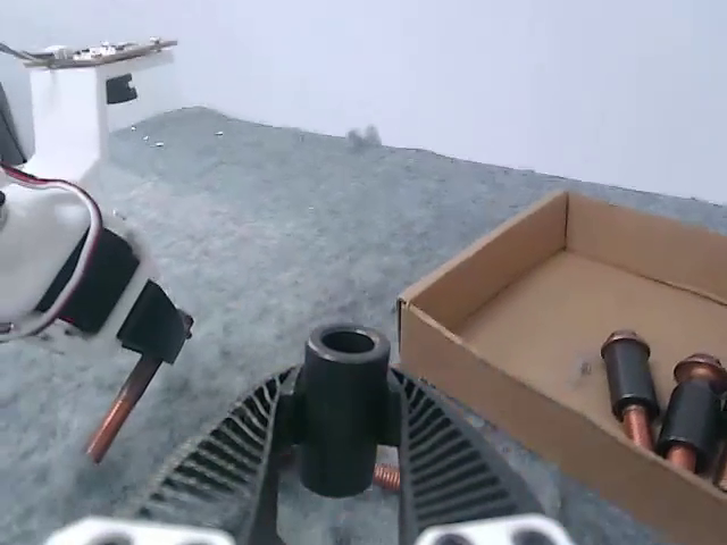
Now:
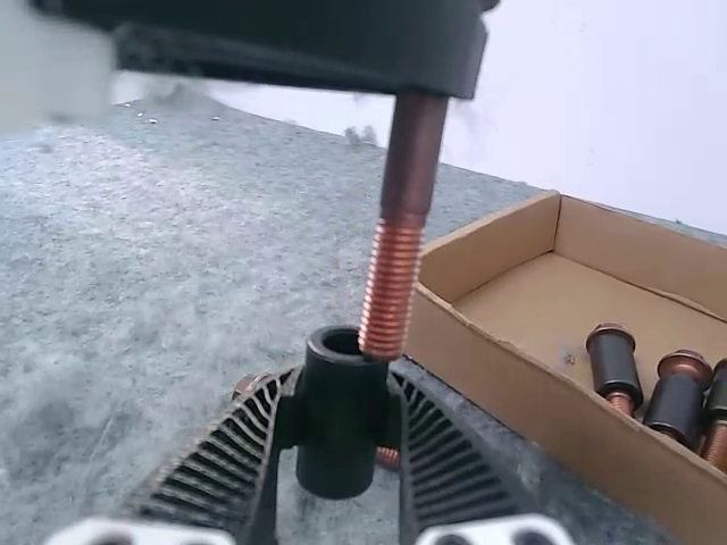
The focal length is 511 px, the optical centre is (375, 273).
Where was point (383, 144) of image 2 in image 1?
[386, 143]
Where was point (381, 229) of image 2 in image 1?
moved
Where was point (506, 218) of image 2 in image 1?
[513, 229]
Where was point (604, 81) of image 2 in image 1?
[606, 62]
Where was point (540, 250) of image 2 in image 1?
[551, 249]
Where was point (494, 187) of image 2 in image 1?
[503, 180]
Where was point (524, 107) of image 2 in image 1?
[526, 95]
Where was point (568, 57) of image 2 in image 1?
[566, 41]
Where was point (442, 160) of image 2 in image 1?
[448, 155]
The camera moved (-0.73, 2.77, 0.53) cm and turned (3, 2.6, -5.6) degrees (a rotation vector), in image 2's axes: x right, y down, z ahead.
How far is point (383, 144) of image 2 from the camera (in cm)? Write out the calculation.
In image 1: (386, 143)
Lens distortion: small
With the camera's turn undone = (386, 143) rotated by (-3, -2.6, 5.6) degrees = (374, 172)
Shift in y = 172 - 144 = 28 px
Pixels from centre = 172 - 273 = -101 px
Depth = (focal length * move down - pixels from centre * move ahead) / shift = (511 * 2.77 - (-101) * 0.53) / 28 = (1415.47 - (-53.53)) / 28 = 1469 / 28 = 52.5 cm
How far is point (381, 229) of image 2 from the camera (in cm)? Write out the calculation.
In image 1: it moved, so can't triangulate
Estimated depth ≈ 8.9 cm
